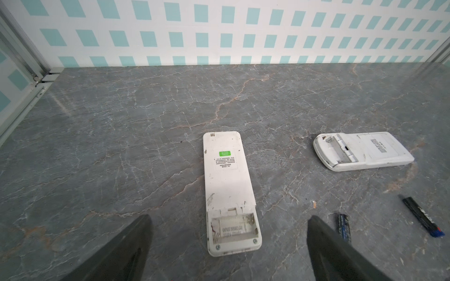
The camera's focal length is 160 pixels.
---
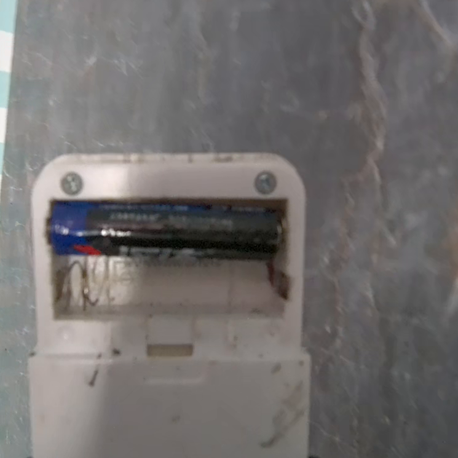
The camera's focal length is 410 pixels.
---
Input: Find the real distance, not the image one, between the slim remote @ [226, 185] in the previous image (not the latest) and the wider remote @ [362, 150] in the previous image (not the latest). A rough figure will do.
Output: 214 millimetres.
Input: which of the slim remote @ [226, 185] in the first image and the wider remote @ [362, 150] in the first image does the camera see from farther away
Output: The wider remote.
